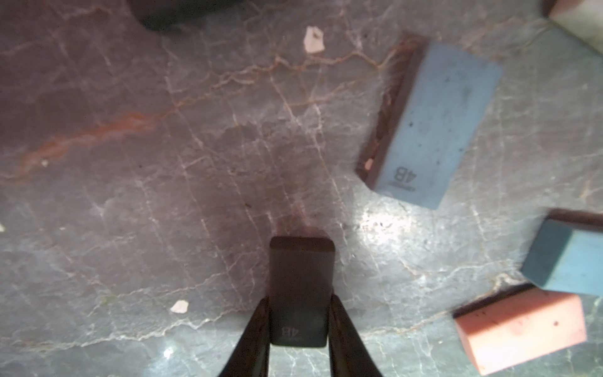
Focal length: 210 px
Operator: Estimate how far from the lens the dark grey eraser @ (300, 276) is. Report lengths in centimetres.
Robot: 8.3
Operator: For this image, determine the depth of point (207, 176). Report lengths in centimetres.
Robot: 8.0
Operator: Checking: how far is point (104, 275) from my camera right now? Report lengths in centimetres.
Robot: 9.2
